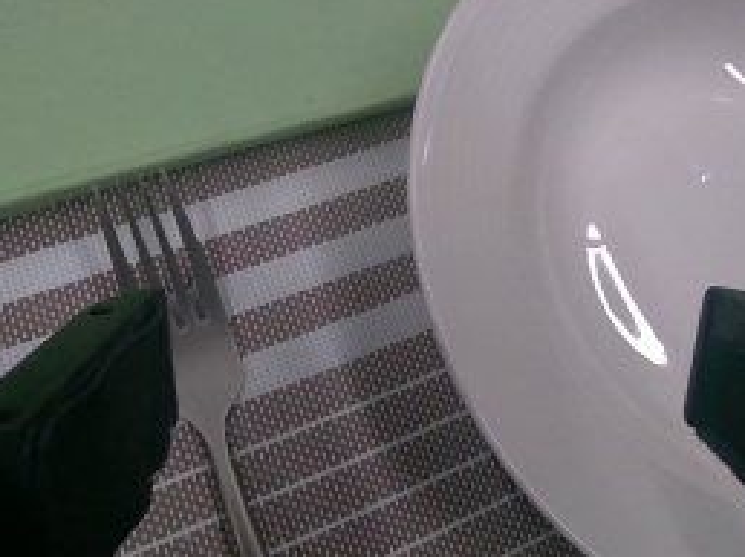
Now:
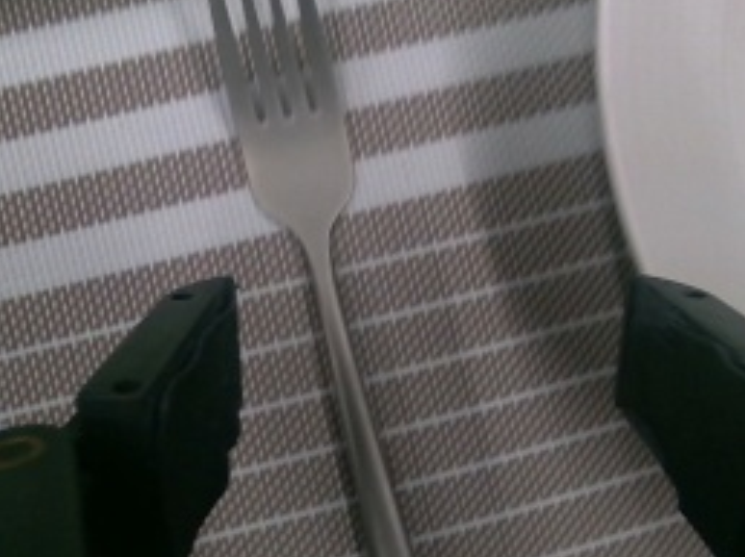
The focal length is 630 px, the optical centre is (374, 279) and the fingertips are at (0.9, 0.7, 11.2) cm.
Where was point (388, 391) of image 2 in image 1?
out of view
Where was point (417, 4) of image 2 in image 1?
[282, 223]
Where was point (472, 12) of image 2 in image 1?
[328, 225]
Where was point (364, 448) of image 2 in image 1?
out of view
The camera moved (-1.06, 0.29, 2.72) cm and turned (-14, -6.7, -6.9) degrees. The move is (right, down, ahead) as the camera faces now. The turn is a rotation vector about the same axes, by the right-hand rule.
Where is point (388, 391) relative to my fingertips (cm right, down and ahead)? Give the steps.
In image 1: out of view, so can't triangulate
Depth ≈ 14.3 cm
Right of the camera = (x − centre x) × depth / focal length = (388 − 374) × 14.3 / 630 = 0.3 cm
Down from the camera = (y − centre y) × depth / focal length = (391 − 279) × 14.3 / 630 = 2.5 cm
From the fingertips = (right, down, depth) − fingertips = (0.3, 2.5, 14.3) − (0.9, 0.7, 11.2) = (-0.6, 1.8, 3.1) cm
Between the fingers? no
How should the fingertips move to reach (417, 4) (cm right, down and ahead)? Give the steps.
In image 1: (282, 223)
Lens distortion: small
Without the rotation = (282, 223) rotated by (14, 6.7, 6.9) degrees = (371, 56)
Shift in y = 56 − 4 = 52 px
Pixels from centre = 56 − 279 = -223 px
Depth = (focal length × move down − pixels from centre × move ahead) / shift = (630 × 0.29 − (-223) × 2.72) / 52 = (182.7 − (-606.56)) / 52 = 789.26 / 52 = 15.2 cm
Right of the camera = (x − centre x) × depth / focal length = (417 − 374) × 15.2 / 630 = 1.0 cm
Down from the camera = (y − centre y) × depth / focal length = (4 − 279) × 15.2 / 630 = -6.6 cm
From the fingertips = (right, down, depth) − fingertips = (1.0, -6.6, 15.2) − (0.9, 0.7, 11.2) = (0.1, -7.3, 4.0) cm
Between the fingers? no
